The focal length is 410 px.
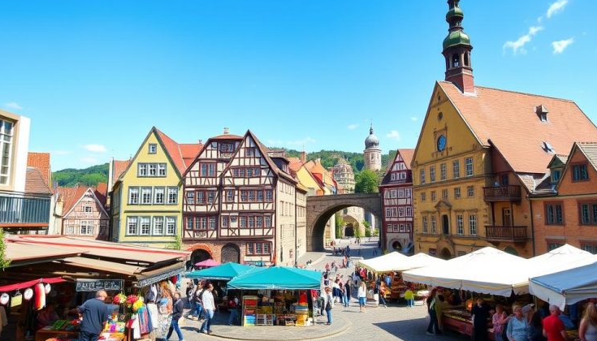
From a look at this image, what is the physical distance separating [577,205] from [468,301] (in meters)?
13.1

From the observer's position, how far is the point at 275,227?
37611mm

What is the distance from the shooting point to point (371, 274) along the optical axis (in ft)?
99.6

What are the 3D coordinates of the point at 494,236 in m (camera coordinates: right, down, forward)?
(13.44, 4.55, 27.14)

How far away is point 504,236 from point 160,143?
1170 inches

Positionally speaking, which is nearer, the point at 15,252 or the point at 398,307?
the point at 15,252

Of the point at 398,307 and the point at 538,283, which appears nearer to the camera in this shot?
the point at 538,283

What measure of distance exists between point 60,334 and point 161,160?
95.9ft

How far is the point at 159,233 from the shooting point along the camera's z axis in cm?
3765

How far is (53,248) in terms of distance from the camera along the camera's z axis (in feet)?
34.4

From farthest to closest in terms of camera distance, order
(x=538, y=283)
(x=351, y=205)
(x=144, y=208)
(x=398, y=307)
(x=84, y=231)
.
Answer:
(x=351, y=205)
(x=84, y=231)
(x=144, y=208)
(x=398, y=307)
(x=538, y=283)

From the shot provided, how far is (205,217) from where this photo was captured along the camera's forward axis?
3808cm

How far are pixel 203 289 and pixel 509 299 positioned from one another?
12.2 m

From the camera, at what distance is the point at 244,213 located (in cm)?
3789

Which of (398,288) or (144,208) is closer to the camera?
(398,288)

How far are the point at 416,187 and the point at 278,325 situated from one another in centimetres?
2615

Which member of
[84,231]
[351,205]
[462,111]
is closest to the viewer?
[462,111]

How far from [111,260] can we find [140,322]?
7.98ft

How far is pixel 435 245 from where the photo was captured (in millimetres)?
34885

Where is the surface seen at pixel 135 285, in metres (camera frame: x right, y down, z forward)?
(-4.19, 2.98, 10.68)

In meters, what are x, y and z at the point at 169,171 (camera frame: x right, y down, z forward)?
(-11.76, 0.16, 38.18)

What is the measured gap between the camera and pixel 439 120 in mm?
34425

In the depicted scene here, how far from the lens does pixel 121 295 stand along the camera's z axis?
10.0m
